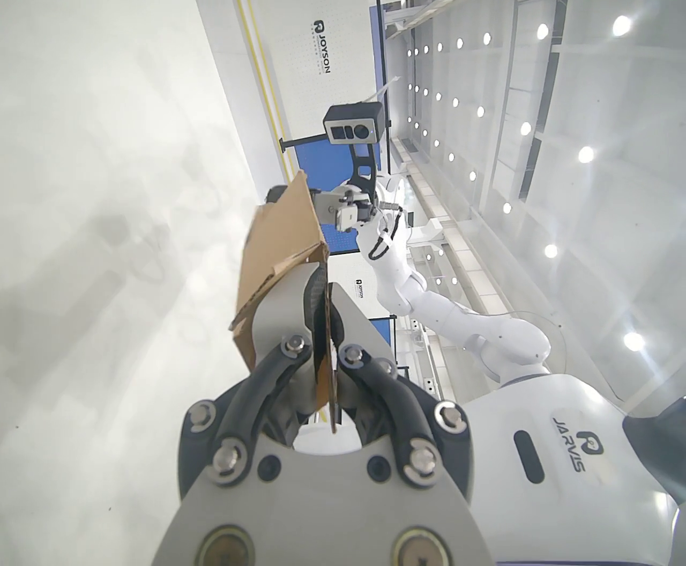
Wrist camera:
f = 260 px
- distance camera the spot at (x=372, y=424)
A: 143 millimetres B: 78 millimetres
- B: 78 millimetres
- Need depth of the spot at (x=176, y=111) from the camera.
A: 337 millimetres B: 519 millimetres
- A: 337 millimetres
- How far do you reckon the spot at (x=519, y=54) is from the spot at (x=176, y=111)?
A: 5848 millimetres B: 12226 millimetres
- A: 5848 millimetres
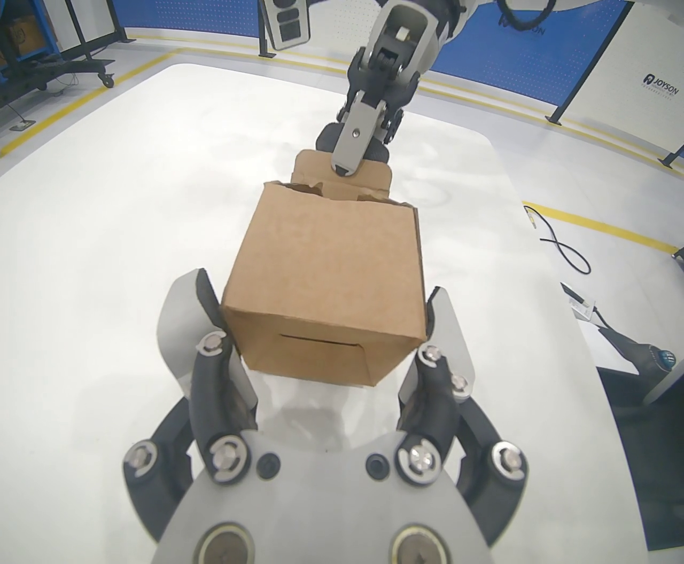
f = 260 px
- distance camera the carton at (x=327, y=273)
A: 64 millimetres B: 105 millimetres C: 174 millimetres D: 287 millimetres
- B: 105 millimetres
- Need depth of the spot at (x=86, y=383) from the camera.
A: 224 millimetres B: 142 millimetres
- B: 142 millimetres
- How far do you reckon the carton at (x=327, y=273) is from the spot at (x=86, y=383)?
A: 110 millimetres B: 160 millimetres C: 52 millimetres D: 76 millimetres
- B: 160 millimetres
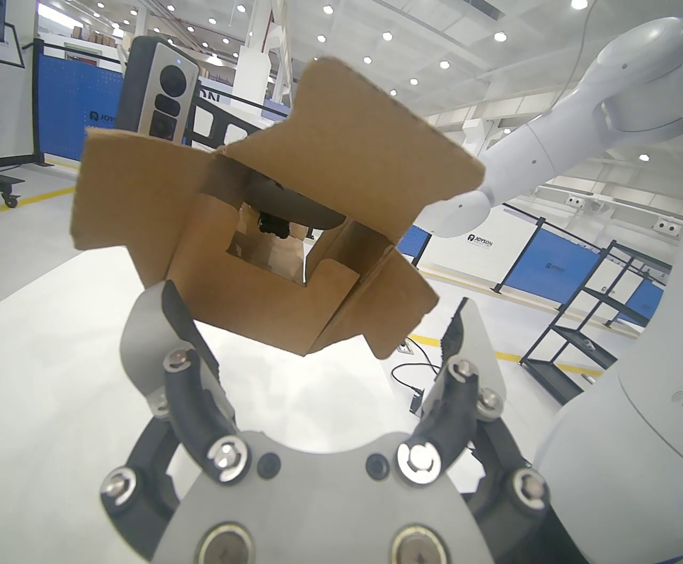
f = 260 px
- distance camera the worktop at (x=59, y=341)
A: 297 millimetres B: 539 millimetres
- A: 297 millimetres
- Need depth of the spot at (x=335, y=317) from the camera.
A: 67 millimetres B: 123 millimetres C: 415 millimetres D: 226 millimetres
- B: 123 millimetres
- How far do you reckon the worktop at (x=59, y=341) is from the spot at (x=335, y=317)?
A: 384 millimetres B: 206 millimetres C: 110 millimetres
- A: 384 millimetres
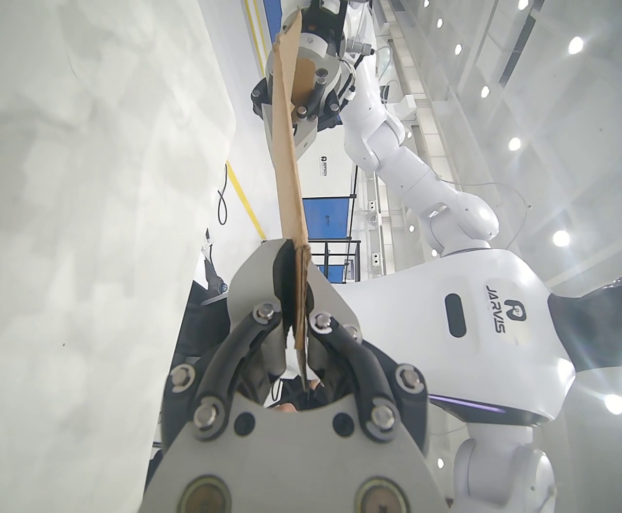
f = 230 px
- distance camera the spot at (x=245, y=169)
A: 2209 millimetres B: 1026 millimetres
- A: 2209 millimetres
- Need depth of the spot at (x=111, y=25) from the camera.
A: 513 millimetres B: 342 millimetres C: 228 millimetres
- C: 228 millimetres
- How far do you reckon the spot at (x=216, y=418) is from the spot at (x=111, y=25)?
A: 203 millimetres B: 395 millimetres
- B: 395 millimetres
